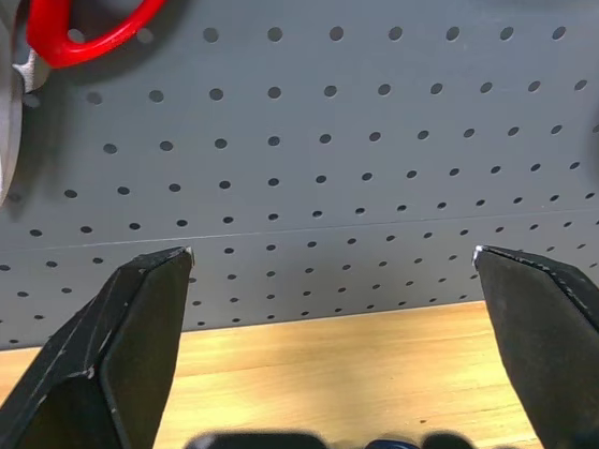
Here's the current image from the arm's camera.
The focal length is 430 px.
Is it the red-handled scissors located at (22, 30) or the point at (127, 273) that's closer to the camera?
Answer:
The point at (127, 273) is closer.
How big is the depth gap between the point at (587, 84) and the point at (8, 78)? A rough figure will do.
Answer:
63 millimetres farther.
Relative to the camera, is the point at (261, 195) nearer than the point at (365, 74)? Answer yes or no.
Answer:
No
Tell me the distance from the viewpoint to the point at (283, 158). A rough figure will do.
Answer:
Around 219 millimetres.
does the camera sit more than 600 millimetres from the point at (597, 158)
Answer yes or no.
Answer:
No
